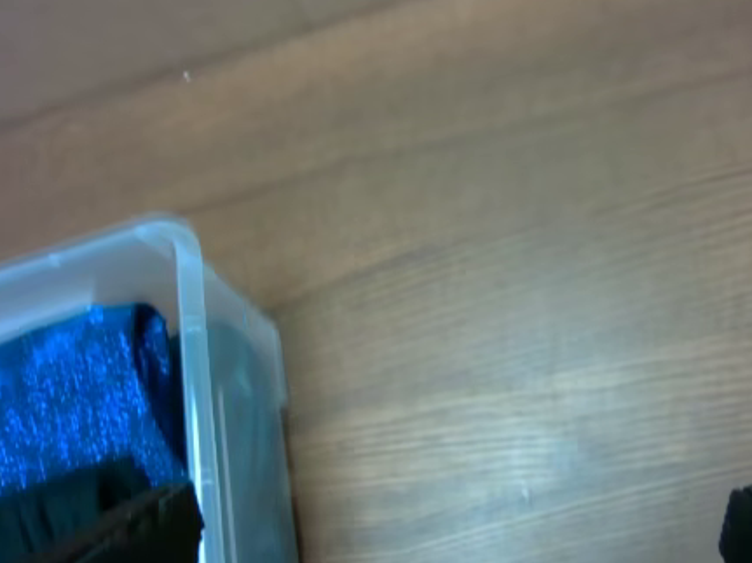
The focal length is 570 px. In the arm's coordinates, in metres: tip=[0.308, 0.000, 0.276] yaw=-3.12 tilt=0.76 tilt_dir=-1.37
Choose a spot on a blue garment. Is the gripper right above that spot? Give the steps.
Blue garment: pixel (53, 405)
Going straight down, the gripper lands at: (539, 498)
Offset right in the picture ≈ -0.260 m
Offset up in the picture ≈ 0.049 m
Picture right, in the arm's axes = (cos(yaw), sin(yaw)) = (cos(-3.12), sin(-3.12)) = (-1.000, -0.022)
Picture up, in the arm's axes = (-sin(yaw), cos(yaw)) = (0.022, -1.000)
Move = offset right × picture right + offset up × picture up = -0.260 × (-1.000, -0.022) + 0.049 × (0.022, -1.000) = (0.261, -0.043) m
New position = tip + move = (0.308, 0.000) + (0.261, -0.043) = (0.569, -0.043) m
Distance to move = √(0.261² + (-0.043)²) = 0.265 m
Lined up (within 0.02 m)? 0.265 ≥ 0.02, so no
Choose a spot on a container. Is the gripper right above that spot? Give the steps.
Container: pixel (138, 264)
Going straight down, the gripper lands at: (539, 498)
Offset right in the picture ≈ -0.232 m
Offset up in the picture ≈ 0.135 m
Picture right, in the arm's axes = (cos(yaw), sin(yaw)) = (cos(-3.12), sin(-3.12)) = (-1.000, -0.022)
Picture up, in the arm's axes = (-sin(yaw), cos(yaw)) = (0.022, -1.000)
Move = offset right × picture right + offset up × picture up = -0.232 × (-1.000, -0.022) + 0.135 × (0.022, -1.000) = (0.235, -0.130) m
New position = tip + move = (0.308, 0.000) + (0.235, -0.130) = (0.543, -0.130) m
Distance to move = √(0.235² + (-0.130)²) = 0.269 m
Lined up (within 0.02 m)? 0.269 ≥ 0.02, so no
